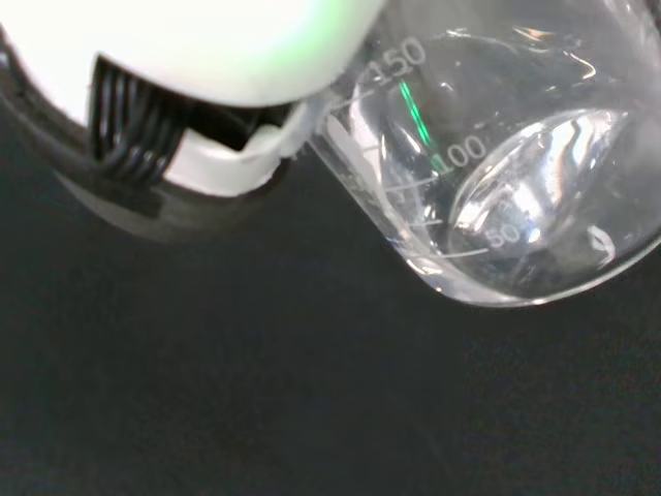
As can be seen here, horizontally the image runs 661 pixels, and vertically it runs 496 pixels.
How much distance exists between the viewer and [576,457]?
223 millimetres

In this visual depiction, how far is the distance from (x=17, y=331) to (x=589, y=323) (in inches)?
8.47

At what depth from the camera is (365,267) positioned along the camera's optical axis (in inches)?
9.78

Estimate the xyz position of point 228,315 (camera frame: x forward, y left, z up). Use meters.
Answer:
(0.241, 0.040, -0.026)

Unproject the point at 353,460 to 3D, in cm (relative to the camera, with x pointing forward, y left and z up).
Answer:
(22.2, -0.7, -7.4)

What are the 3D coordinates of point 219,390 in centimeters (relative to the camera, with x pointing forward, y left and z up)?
(23.1, 4.2, -5.2)

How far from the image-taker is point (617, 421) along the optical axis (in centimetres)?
22.7

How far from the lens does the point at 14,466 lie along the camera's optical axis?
22.1 cm

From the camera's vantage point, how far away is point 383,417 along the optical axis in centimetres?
22.7

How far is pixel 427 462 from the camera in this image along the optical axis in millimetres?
222

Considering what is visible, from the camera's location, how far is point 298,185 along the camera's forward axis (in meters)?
0.261

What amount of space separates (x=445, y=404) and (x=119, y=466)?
117 millimetres

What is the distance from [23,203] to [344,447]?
161mm

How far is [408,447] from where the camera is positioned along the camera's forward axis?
0.224m

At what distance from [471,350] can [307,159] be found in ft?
0.337

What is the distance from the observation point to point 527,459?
0.222 meters

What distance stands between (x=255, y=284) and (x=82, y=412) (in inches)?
3.01

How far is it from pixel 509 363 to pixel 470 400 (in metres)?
0.021
